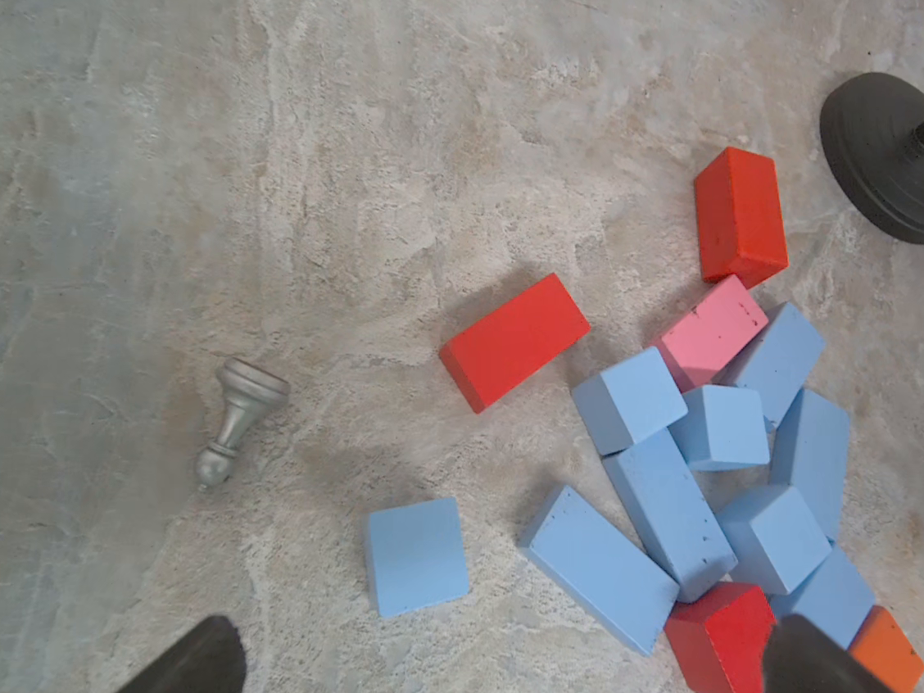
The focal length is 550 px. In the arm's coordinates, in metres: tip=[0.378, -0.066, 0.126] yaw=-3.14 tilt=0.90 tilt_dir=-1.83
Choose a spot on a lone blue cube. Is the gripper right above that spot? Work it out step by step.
Lone blue cube: at (416, 556)
Where the gripper would land: (422, 601)
Error right in the picture ~ -0.002 m
Error up in the picture ~ 0.012 m
Picture right, in the arm's axes = (cos(yaw), sin(yaw)) = (cos(-3.14), sin(-3.14)) = (-1.000, -0.002)
Picture up, in the arm's axes = (-sin(yaw), cos(yaw)) = (0.002, -1.000)
Move = error right * picture right + error up * picture up = -0.002 * (-1.000, -0.002) + 0.012 * (0.002, -1.000) = (0.002, -0.012) m
New position = tip + move = (0.378, -0.066) + (0.002, -0.012) = (0.380, -0.078) m
Length of the move = sqrt(0.002**2 + (-0.012)**2) = 0.012 m
Lined up (within 0.02 m)? 0.012 < 0.02, so yes
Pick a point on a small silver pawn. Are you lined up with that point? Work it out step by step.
Small silver pawn: at (238, 430)
Where the gripper would land: (422, 601)
Error right in the picture ~ -0.061 m
Error up in the picture ~ 0.049 m
Picture right, in the arm's axes = (cos(yaw), sin(yaw)) = (cos(-3.14), sin(-3.14)) = (-1.000, -0.002)
Picture up, in the arm's axes = (-sin(yaw), cos(yaw)) = (0.002, -1.000)
Move = error right * picture right + error up * picture up = -0.061 * (-1.000, -0.002) + 0.049 * (0.002, -1.000) = (0.061, -0.049) m
New position = tip + move = (0.378, -0.066) + (0.061, -0.049) = (0.439, -0.115) m
Length of the move = sqrt(0.061**2 + (-0.049)**2) = 0.078 m
Lined up (within 0.02 m)? 0.078 >= 0.02, so no
